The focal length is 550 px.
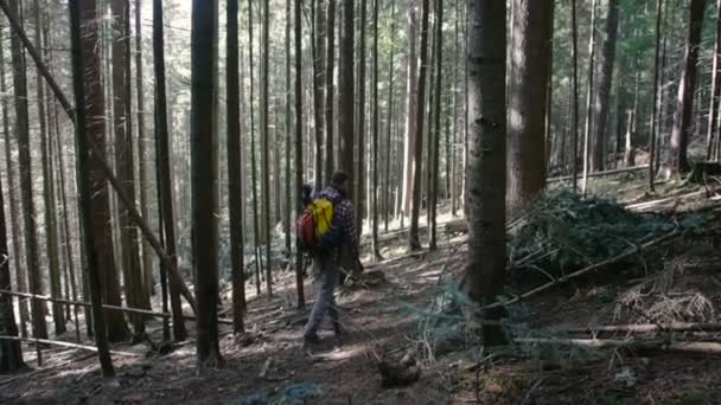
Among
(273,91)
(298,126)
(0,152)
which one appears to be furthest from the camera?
(273,91)

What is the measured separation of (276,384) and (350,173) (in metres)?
5.35

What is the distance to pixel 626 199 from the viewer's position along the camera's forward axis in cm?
1321

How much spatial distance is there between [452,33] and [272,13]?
8.22m

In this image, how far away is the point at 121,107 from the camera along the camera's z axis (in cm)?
1153

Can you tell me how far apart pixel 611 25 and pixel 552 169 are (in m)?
12.4

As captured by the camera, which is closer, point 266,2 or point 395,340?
point 395,340

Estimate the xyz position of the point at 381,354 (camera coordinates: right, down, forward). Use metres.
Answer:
(0.19, 1.42, 5.12)

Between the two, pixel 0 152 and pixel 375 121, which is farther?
pixel 0 152

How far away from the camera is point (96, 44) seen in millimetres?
9516

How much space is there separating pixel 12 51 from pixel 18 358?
593cm

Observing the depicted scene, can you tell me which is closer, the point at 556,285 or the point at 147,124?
the point at 556,285

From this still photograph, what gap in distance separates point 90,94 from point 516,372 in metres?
9.00

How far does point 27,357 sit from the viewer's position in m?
12.3

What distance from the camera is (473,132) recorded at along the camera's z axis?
366 centimetres

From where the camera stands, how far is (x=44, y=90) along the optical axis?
15992 millimetres

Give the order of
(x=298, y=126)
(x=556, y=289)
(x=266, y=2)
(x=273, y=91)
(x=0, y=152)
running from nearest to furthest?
1. (x=556, y=289)
2. (x=298, y=126)
3. (x=266, y=2)
4. (x=0, y=152)
5. (x=273, y=91)

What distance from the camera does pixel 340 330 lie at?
23.3ft

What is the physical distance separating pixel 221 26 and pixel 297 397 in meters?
20.4

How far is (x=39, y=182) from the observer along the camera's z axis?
25.0m

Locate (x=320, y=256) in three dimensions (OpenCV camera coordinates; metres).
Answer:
(-0.48, 0.65, 6.60)

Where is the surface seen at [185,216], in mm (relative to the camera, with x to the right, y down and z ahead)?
(-12697, 990, 39875)

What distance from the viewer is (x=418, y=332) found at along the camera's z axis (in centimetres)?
509
